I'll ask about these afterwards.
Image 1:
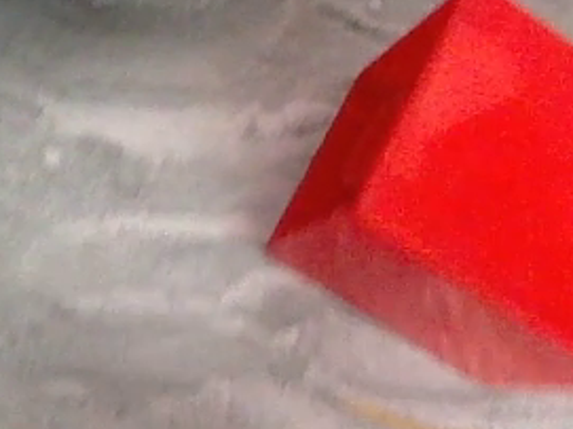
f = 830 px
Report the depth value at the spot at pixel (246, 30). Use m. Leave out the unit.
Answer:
0.120
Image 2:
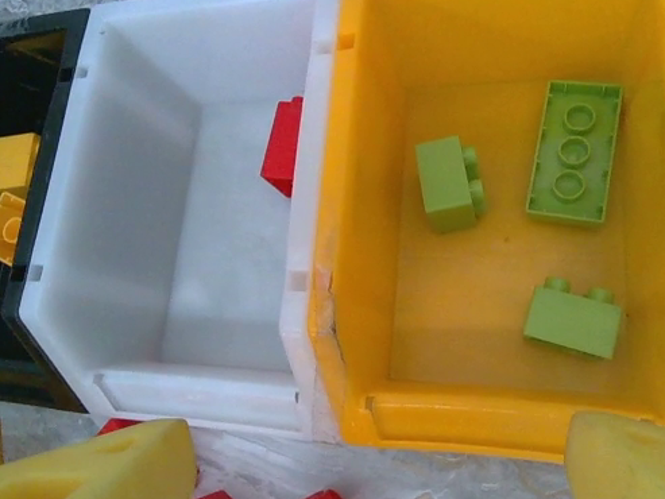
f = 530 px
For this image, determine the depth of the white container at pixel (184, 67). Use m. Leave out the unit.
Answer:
0.266
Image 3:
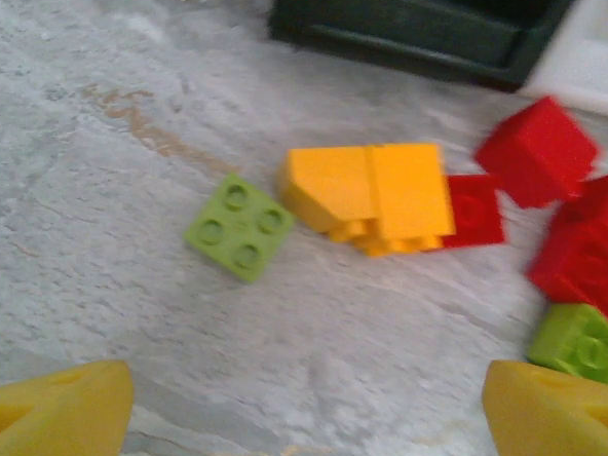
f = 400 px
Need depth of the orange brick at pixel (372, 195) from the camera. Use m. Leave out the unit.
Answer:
0.155
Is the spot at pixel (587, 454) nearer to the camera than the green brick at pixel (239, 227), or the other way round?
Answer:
spot at pixel (587, 454)
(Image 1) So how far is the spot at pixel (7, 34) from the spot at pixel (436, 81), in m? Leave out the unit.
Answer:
0.057
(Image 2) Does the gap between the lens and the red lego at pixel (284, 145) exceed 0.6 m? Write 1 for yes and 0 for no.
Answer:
0
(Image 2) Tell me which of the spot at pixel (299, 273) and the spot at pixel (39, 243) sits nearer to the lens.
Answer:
spot at pixel (299, 273)
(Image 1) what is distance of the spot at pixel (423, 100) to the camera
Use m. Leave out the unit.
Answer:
0.090
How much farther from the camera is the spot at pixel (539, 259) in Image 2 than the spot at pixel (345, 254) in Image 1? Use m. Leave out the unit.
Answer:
0.125
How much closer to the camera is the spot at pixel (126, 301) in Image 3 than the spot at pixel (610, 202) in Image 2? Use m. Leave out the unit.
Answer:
0.061
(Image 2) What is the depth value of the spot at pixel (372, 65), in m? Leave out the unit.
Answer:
0.202
